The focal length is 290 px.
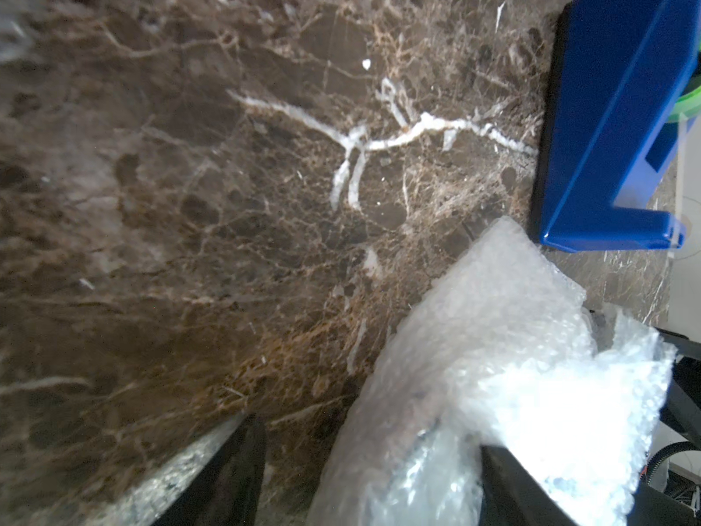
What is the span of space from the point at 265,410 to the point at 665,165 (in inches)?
10.30

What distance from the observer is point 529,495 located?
0.203 ft

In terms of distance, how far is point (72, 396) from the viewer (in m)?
0.083

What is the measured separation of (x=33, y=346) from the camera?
0.078m

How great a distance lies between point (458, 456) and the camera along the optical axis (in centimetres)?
8.1

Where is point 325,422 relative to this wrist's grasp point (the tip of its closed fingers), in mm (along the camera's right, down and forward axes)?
(-14, 13, 31)

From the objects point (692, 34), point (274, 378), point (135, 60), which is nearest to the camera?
point (135, 60)

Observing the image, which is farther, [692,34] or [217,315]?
[692,34]

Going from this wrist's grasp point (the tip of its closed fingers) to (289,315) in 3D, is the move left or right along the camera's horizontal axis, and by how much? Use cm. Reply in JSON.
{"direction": "left", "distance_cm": 2.7}

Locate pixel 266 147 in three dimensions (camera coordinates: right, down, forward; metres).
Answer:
(-0.029, -0.037, 0.103)

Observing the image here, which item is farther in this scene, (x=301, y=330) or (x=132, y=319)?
(x=301, y=330)

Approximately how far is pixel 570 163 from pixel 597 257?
0.142 metres

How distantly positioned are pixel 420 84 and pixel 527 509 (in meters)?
0.147

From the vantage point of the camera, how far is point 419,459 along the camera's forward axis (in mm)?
82

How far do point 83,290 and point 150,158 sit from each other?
0.038 m

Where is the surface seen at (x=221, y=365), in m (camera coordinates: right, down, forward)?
(-0.044, 0.033, 0.102)

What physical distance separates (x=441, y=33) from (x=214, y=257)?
14.1cm

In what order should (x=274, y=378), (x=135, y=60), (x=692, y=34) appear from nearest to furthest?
1. (x=135, y=60)
2. (x=274, y=378)
3. (x=692, y=34)

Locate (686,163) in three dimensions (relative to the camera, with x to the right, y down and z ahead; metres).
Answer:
(0.507, -0.140, 0.423)

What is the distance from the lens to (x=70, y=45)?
0.076 m

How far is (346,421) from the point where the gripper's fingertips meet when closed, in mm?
34

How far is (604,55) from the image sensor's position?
0.169 m

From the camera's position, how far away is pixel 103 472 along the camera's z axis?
0.288ft

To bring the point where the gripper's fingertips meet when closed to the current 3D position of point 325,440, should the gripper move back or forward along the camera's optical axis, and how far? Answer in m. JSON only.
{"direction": "forward", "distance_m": 0.032}

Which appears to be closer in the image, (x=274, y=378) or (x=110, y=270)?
(x=110, y=270)

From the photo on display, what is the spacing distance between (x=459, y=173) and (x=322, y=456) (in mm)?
145

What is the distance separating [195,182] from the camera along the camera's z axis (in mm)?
93
